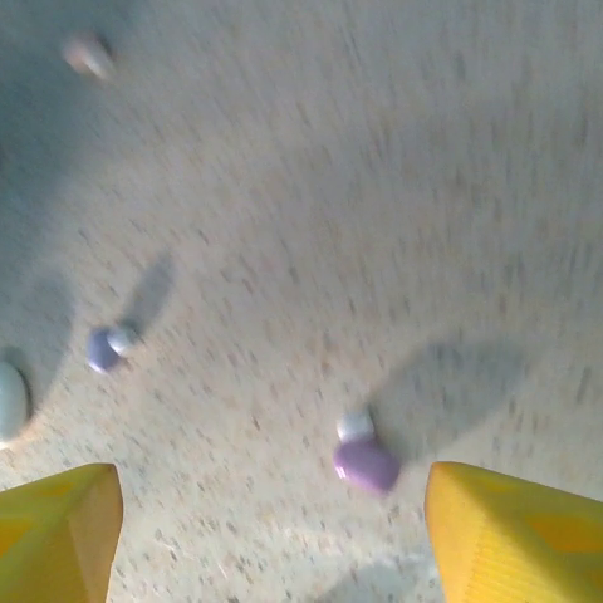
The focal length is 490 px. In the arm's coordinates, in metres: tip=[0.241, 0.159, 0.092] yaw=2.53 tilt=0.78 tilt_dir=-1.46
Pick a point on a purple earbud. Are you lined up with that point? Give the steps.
Purple earbud: at (367, 464)
Where the gripper would land if it went straight down: (407, 433)
Gap right in the picture: about -0.009 m
Gap up in the picture: about -0.009 m
Picture right, in the arm's axes = (cos(yaw), sin(yaw)) = (cos(2.53), sin(2.53)) = (-0.819, 0.574)
Picture up, in the arm's axes = (-sin(yaw), cos(yaw)) = (-0.574, -0.819)
Move = gap right * picture right + gap up * picture up = -0.009 * (-0.819, 0.574) + (-0.009) * (-0.574, -0.819) = (0.013, 0.002) m
Goal = tip + move = (0.241, 0.159) + (0.013, 0.002) = (0.254, 0.161) m
Distance to move = sqrt(0.013^2 + 0.002^2) = 0.013 m
Lined up (within 0.02 m)? 0.013 < 0.02, so yes
